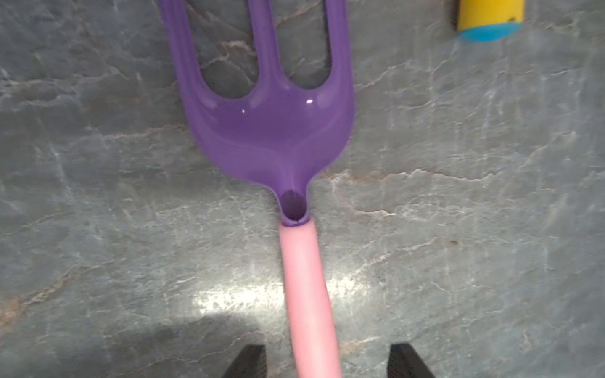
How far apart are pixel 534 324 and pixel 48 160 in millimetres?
309

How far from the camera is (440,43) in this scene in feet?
0.441

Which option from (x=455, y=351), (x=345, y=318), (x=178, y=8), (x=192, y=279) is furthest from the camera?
(x=455, y=351)

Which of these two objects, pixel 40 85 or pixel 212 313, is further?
pixel 212 313

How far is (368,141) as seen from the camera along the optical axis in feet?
0.460

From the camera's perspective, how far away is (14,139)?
115 millimetres

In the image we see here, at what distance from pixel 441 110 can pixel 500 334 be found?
0.168 metres

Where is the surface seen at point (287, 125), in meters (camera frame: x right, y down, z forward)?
(-0.006, -0.026, 0.125)

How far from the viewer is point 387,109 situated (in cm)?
13.8

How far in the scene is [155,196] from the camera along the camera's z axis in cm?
12.9

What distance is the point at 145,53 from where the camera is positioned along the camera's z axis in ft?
0.377

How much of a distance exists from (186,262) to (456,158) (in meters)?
0.150

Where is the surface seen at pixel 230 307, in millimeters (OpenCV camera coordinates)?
(-37, 58, 150)

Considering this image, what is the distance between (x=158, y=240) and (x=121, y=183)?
27 millimetres

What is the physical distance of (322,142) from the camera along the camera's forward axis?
0.422 ft

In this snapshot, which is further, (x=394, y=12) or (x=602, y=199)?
(x=602, y=199)

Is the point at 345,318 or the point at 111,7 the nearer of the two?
the point at 111,7

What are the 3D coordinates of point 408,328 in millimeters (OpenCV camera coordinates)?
(70, 85, 178)

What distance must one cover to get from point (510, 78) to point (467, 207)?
0.226 feet

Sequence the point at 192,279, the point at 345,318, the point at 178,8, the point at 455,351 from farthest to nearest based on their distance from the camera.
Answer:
the point at 455,351
the point at 345,318
the point at 192,279
the point at 178,8

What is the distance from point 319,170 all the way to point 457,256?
0.356 feet

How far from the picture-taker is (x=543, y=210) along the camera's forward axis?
0.573ft

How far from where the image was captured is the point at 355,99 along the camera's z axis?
134mm
